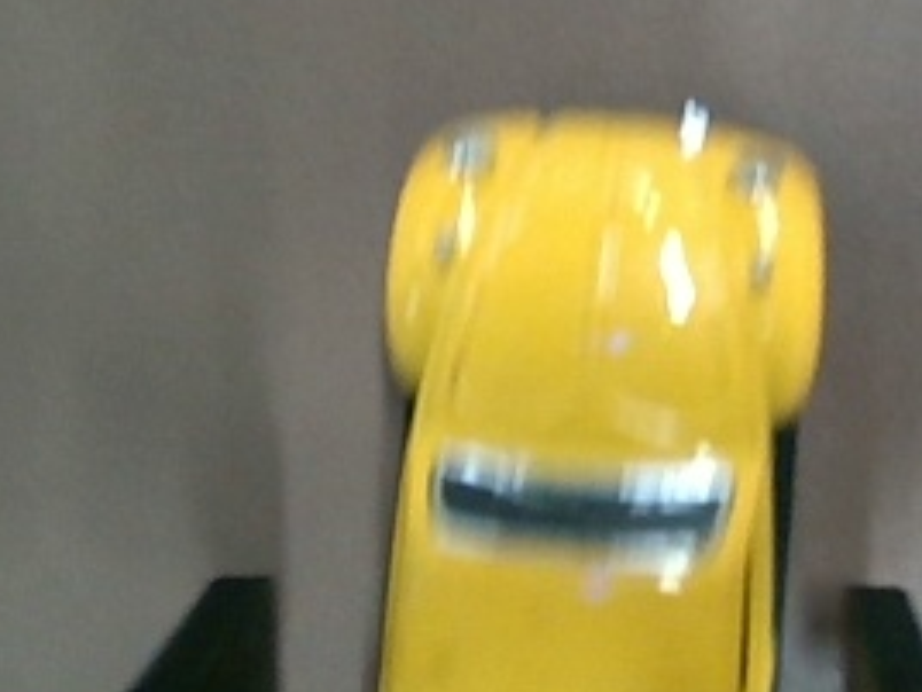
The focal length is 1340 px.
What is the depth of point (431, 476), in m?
0.13
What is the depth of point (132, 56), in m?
0.16
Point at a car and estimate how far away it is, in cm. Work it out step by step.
Position in the image: (593, 569)
Edges: (392, 538), (780, 557)
Span in pixels = √((780 − 392)² + (557 − 538)²) = 388 px
Actual span ≈ 3.9 cm
Depth = focal length × actual span ÷ span in pixels = 1340 × 3.9 ÷ 388 = 13.5 cm
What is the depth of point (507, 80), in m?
0.16
